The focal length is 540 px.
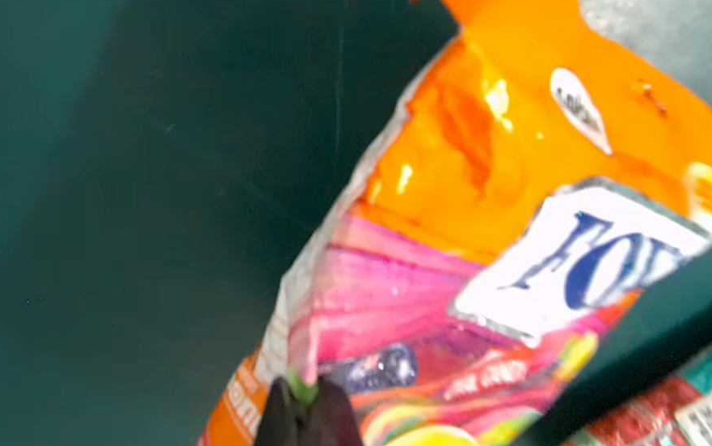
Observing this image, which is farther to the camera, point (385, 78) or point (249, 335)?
point (249, 335)

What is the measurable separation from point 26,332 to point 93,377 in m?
0.025

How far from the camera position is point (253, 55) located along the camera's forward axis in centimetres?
13.0

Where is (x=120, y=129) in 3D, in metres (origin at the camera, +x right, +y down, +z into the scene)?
(-0.062, -0.023, 0.136)

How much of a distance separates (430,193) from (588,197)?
0.027 m

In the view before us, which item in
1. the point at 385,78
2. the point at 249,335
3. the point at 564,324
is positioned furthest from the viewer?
the point at 249,335

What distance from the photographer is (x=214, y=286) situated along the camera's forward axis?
0.166 metres

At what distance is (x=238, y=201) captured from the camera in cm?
15.2

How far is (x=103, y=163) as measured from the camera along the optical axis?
5.54 inches

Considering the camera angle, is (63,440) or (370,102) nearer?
(370,102)

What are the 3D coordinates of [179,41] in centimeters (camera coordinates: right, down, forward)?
(-4.4, -4.2, 12.6)

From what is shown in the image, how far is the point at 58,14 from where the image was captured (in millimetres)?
119

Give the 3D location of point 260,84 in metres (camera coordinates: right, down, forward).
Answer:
(-0.025, -0.033, 0.135)

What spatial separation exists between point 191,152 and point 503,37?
86 mm

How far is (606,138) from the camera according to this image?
0.099 metres

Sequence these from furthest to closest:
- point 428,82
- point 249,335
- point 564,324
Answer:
1. point 249,335
2. point 564,324
3. point 428,82

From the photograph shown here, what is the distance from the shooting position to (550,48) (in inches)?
3.97

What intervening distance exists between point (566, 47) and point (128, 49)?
0.326 feet

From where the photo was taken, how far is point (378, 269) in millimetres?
94

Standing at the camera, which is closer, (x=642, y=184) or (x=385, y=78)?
(x=642, y=184)

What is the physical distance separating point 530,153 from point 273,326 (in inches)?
2.12

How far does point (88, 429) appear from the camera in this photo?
19.1 cm

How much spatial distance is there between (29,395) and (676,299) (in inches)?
8.23
